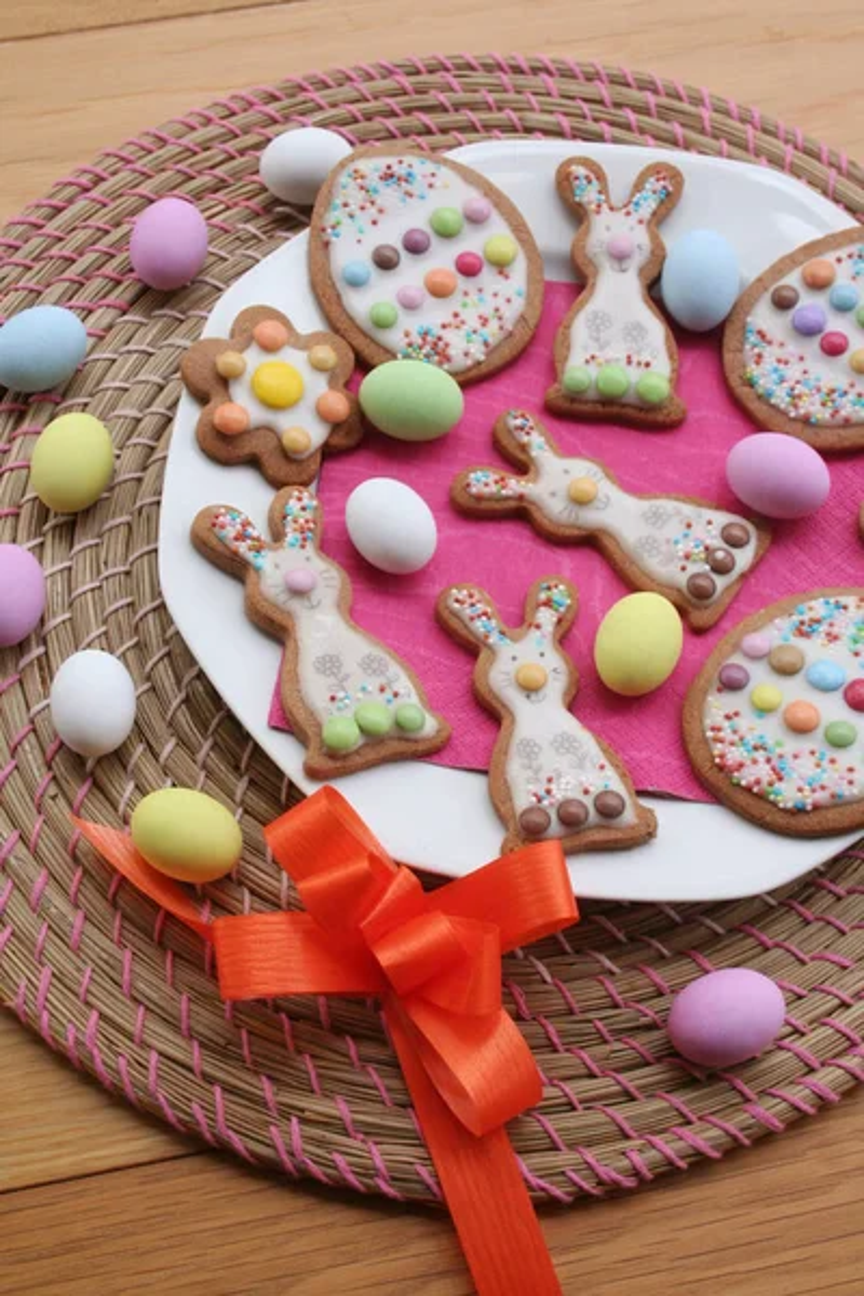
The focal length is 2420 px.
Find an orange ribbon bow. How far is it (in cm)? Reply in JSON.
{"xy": [413, 996], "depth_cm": 75.1}
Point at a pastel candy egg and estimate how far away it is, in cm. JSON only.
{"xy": [726, 1018], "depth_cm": 75.2}
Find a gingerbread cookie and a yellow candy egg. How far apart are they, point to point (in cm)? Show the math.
Gingerbread cookie: at (618, 521), depth ≈ 80.9 cm
Yellow candy egg: at (186, 834), depth ≈ 76.1 cm
Difference in the image plane ≈ 17.3 cm
Depth difference = 80.9 - 76.1 = 4.8 cm
Straight-line distance = √(difference in the image plane² + depth difference²) = √(17.3² + 4.8²) = 18.0 cm
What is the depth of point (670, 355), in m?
0.83
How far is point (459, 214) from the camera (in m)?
0.84
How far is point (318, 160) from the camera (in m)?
0.86
